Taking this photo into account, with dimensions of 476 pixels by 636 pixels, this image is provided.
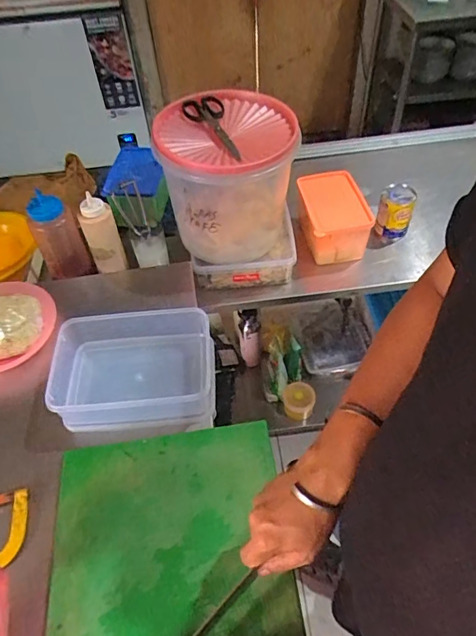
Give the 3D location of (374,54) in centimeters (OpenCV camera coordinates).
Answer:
(64.4, -124.2, 218.4)

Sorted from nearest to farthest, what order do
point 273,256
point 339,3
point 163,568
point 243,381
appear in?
point 163,568, point 273,256, point 243,381, point 339,3

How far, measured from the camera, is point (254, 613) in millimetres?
531

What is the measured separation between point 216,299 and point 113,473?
1.396 feet

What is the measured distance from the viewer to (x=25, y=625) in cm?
59.4

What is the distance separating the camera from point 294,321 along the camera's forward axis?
1.609 meters

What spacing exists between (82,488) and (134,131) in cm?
236.9

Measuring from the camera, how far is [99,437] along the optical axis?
2.277ft

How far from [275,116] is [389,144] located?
0.537 m

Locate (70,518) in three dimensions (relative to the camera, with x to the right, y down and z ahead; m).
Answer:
(-0.218, 0.261, 0.602)

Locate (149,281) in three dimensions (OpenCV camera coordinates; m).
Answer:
(-0.178, -0.073, 0.926)

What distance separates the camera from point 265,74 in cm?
230.9

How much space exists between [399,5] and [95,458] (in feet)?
6.506

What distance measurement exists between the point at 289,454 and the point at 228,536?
908 mm

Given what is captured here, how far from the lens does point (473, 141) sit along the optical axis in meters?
1.258

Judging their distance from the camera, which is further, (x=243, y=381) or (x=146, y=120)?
(x=146, y=120)

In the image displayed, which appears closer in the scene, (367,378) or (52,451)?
(367,378)

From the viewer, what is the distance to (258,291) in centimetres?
96.7

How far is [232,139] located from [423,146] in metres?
0.695

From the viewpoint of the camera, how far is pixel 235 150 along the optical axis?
2.651 ft

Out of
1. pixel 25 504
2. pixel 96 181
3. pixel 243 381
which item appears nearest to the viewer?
pixel 25 504

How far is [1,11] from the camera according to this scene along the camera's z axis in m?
1.958

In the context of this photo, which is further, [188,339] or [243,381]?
[243,381]
